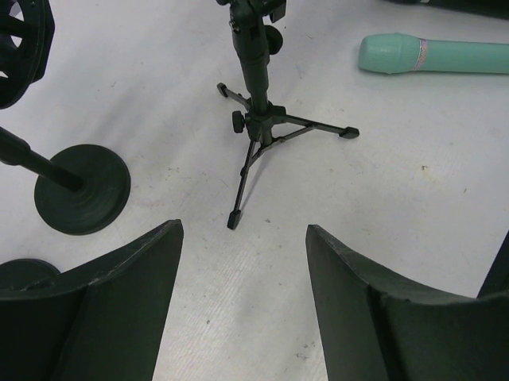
Is the statement 'the microphone is to the right of the gripper, as the camera sees it' false or true?

True.

If a scanner read this picture from top to bottom, which of the microphone or the round black knob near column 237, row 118 would get scanned last?

The round black knob.

From the camera's view, does putting your hand on the left side of the microphone and pushing move the microphone toward the round black knob?

No.

